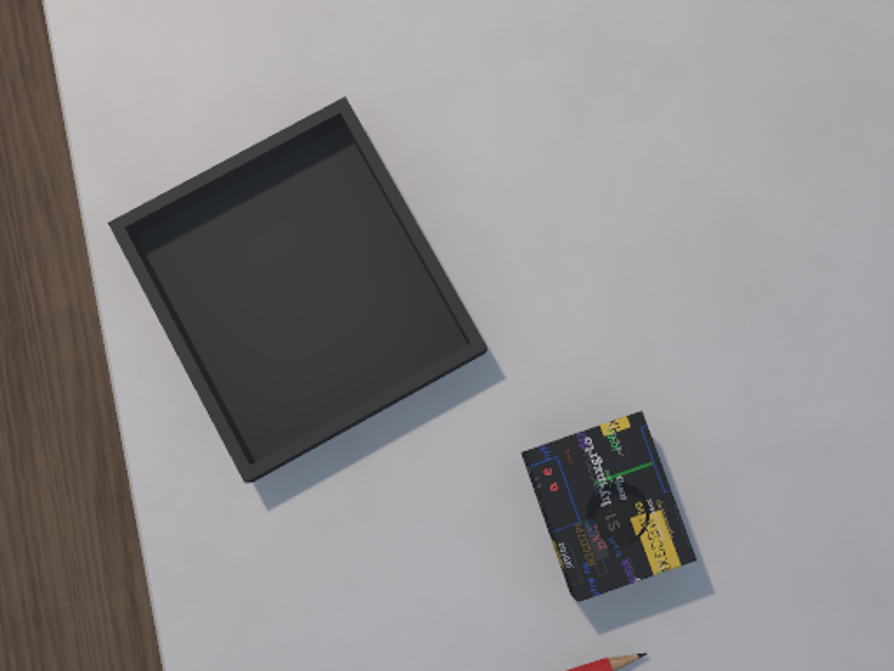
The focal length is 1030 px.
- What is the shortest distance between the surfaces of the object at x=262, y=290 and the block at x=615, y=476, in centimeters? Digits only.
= 4.8
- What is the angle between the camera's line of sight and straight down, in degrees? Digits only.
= 7
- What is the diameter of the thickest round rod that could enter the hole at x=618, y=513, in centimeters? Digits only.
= 2.7
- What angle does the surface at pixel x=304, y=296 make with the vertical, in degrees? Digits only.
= 90
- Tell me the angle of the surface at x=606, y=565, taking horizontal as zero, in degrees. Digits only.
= 0
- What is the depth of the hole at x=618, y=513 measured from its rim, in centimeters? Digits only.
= 0.9
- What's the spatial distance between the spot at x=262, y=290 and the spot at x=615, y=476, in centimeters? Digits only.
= 18.2
